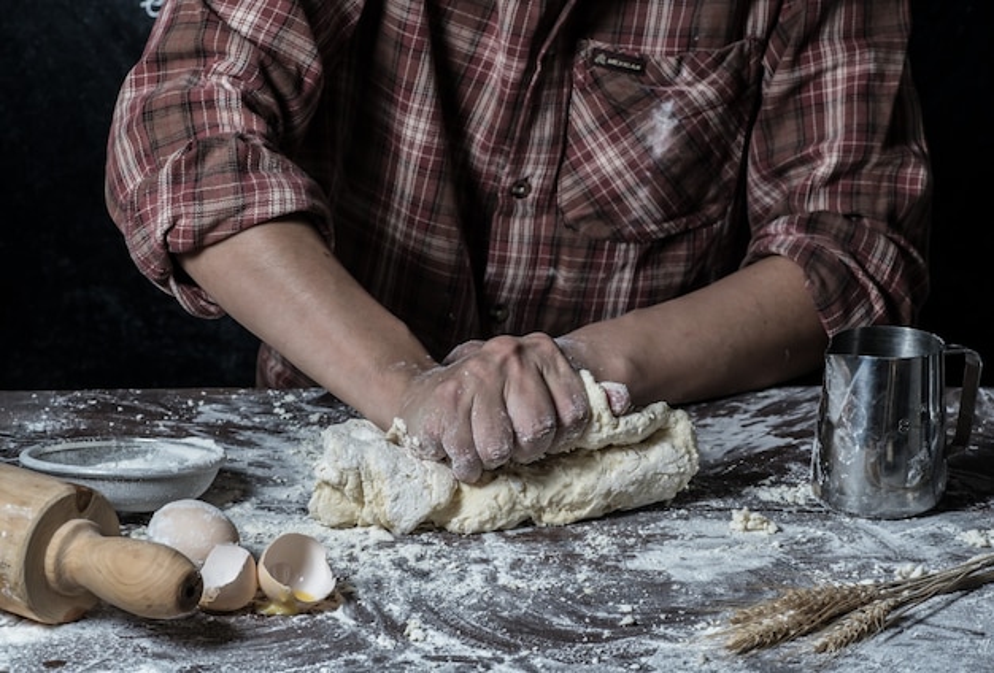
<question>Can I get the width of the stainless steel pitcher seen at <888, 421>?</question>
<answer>0.10 meters</answer>
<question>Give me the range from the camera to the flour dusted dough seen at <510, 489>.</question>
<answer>1.35 meters</answer>
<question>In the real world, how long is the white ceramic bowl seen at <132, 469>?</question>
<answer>0.12 meters</answer>
